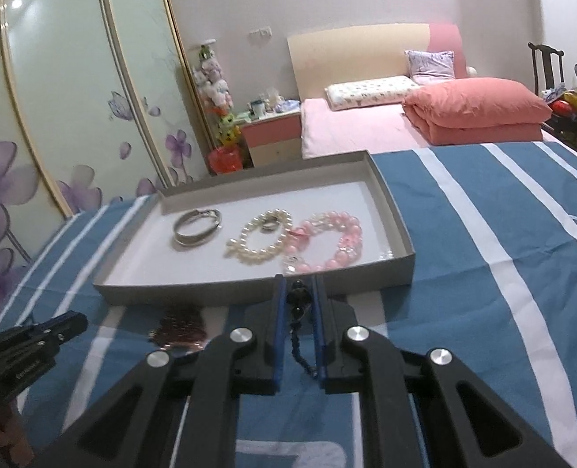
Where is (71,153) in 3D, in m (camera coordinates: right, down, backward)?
(-0.976, -0.338, -0.881)

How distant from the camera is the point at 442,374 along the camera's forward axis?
5.5cm

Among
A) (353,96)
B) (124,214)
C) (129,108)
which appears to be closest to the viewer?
(124,214)

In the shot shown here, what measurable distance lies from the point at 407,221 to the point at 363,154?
12.6cm

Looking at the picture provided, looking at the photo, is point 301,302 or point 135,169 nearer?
point 301,302

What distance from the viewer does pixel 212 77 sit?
1.80 m

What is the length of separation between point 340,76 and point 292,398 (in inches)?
86.28

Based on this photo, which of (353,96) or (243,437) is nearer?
(243,437)

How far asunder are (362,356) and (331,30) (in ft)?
7.39

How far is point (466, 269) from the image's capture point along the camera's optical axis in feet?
0.65

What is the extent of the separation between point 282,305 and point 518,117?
1.35 meters

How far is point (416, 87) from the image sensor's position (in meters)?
1.50

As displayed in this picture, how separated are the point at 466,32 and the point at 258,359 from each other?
8.973ft

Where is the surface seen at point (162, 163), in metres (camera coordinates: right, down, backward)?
(-0.811, -0.437, -1.562)

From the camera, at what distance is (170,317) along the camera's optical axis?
9.07 inches

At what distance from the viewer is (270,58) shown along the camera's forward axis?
1850mm

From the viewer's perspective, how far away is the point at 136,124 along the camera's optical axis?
135.2 centimetres

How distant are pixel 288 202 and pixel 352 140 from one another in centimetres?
101.5

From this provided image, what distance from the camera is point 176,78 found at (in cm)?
176.4

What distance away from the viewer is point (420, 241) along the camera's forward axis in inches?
9.48

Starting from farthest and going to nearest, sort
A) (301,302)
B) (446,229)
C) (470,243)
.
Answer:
(446,229)
(470,243)
(301,302)

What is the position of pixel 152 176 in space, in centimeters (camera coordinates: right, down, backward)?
(-85.0, -34.9, -152.0)

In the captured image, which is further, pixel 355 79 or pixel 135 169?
pixel 355 79
